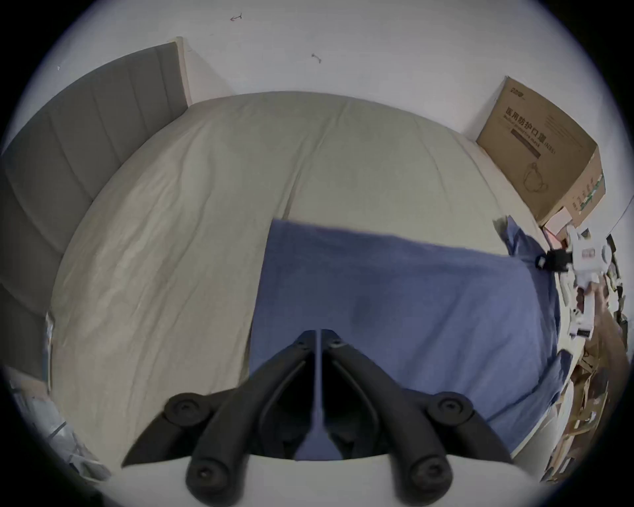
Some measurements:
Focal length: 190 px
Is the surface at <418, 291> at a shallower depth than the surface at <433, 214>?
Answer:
Yes
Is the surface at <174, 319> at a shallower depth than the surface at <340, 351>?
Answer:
No
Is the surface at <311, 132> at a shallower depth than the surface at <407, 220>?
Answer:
No
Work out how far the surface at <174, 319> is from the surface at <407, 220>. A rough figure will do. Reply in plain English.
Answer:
The direct distance between the surface at <174, 319> and the surface at <407, 220> works out to 32 cm.
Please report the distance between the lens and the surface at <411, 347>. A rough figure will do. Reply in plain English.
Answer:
The distance from the camera to the surface at <411, 347> comes out to 16 cm.
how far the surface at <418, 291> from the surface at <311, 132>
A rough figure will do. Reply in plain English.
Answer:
From the surface at <418, 291> to the surface at <311, 132> it is 38 cm.
